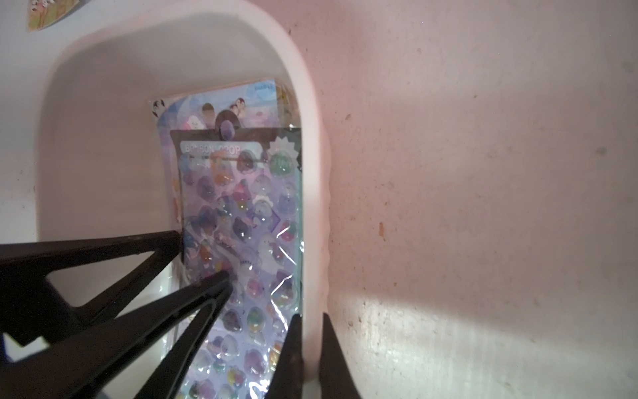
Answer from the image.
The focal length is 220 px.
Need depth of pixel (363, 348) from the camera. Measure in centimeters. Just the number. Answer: 13.0
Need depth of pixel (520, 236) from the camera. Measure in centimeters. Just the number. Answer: 10.3
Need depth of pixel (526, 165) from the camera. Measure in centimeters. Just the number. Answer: 10.1
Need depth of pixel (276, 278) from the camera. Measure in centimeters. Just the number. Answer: 13.2
